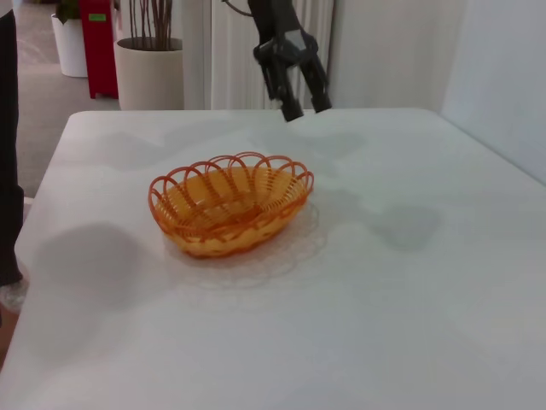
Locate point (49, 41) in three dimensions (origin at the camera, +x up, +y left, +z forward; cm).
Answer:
(138.9, 192.7, 440.4)

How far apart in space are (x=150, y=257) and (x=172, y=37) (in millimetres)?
2185

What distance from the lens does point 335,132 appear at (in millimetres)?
760

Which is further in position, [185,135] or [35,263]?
[185,135]

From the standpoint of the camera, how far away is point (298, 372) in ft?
1.12

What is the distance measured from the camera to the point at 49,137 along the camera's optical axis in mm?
2587

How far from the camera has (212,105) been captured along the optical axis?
180.8 centimetres

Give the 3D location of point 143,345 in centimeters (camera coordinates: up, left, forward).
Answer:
(-9.6, 9.3, 35.7)

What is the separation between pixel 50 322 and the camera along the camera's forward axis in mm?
373

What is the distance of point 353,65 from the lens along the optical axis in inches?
56.86

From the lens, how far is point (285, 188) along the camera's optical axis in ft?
1.70

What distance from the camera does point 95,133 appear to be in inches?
27.99

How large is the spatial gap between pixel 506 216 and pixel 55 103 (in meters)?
3.00

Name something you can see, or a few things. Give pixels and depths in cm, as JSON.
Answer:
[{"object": "basket", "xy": [230, 201], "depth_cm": 53.4}]

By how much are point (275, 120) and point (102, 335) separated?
19.80 inches

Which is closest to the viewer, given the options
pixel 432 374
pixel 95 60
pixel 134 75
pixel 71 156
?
pixel 432 374

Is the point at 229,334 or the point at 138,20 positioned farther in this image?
the point at 138,20

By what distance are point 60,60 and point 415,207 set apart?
11.527 ft
